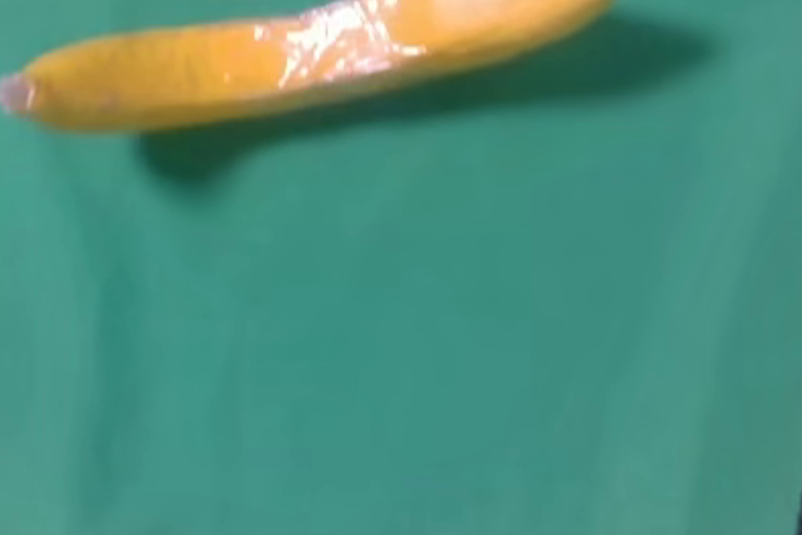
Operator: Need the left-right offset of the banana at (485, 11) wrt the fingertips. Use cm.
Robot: I'd say 6.7 cm right.
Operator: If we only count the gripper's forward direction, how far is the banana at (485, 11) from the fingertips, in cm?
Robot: It's 24.7 cm.
